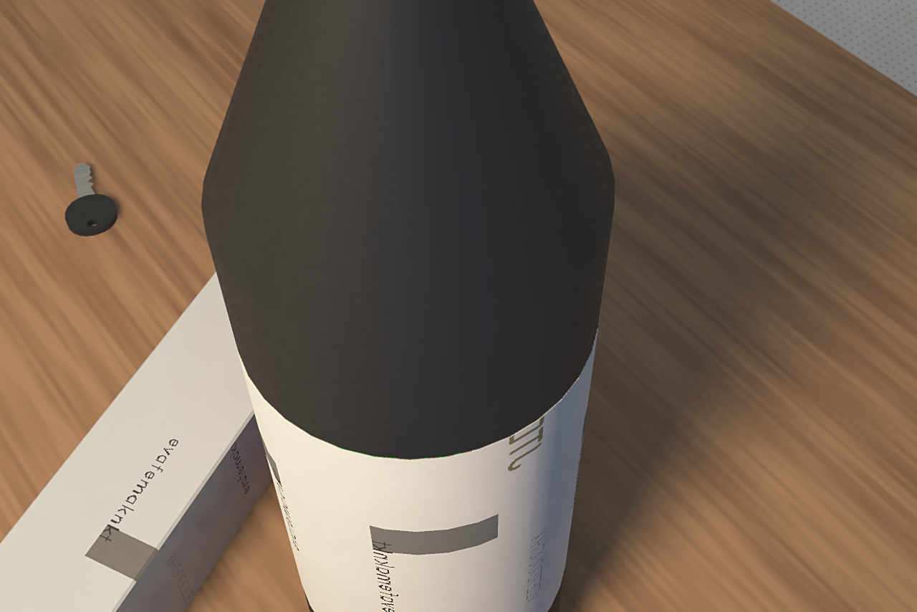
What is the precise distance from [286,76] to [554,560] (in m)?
0.160

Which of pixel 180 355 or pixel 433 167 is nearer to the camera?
pixel 433 167

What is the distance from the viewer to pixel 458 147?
0.174 meters

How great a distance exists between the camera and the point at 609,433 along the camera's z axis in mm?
395

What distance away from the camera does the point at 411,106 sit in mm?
170

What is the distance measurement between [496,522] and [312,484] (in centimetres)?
4.0

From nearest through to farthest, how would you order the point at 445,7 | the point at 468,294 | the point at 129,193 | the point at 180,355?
the point at 445,7 < the point at 468,294 < the point at 180,355 < the point at 129,193

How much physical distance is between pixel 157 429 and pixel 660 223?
0.699ft

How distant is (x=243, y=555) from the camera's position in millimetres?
369

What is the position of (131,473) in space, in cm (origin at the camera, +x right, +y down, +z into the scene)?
(-9.7, 5.0, 34.1)

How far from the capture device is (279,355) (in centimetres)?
20.4

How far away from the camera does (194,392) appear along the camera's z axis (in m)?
0.358

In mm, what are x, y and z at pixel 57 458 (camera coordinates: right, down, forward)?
(-137, 52, 392)

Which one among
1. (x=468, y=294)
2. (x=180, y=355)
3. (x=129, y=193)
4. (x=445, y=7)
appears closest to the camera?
(x=445, y=7)

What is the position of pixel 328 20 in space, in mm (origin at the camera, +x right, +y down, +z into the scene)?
(-19, -41, 166)

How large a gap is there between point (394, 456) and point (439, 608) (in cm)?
7.0

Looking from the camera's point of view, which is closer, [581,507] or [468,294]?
[468,294]

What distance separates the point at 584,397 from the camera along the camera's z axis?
24.3 centimetres

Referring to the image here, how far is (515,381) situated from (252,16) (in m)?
0.380

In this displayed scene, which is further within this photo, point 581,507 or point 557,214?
point 581,507

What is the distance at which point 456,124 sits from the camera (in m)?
0.173

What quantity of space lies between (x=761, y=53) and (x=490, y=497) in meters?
0.347

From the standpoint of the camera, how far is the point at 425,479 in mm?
223
